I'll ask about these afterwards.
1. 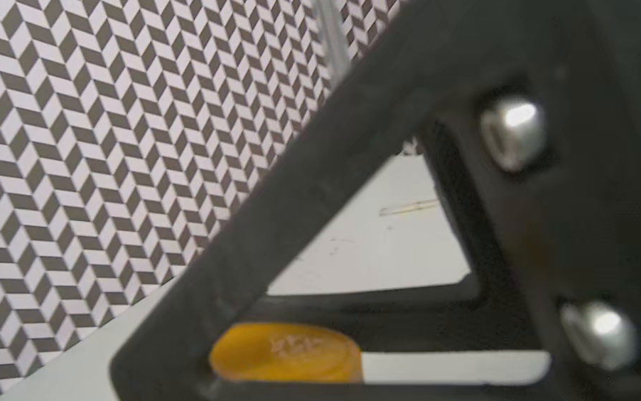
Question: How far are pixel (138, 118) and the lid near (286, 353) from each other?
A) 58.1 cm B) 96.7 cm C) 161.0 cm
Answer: A

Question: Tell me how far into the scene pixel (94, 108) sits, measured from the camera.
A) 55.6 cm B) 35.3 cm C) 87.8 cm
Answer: A

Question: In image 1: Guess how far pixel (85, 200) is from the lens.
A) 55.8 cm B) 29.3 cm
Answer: A

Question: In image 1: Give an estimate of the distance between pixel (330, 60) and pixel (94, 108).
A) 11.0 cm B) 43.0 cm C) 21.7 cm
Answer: B

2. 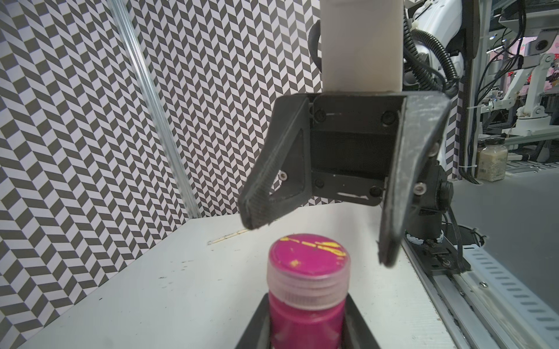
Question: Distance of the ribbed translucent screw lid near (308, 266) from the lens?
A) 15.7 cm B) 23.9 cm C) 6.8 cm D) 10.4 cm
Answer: C

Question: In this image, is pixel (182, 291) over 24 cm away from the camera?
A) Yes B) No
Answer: A

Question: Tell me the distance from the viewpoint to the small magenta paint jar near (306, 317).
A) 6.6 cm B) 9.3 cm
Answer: A

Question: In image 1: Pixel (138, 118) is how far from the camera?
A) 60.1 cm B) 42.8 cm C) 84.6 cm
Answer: A

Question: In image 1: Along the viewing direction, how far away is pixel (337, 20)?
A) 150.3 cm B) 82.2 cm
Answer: B

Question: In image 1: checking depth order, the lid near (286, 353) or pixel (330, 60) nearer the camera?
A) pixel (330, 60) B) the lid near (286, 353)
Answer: B

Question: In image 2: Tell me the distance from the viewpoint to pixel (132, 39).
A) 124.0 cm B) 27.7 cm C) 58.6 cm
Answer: C

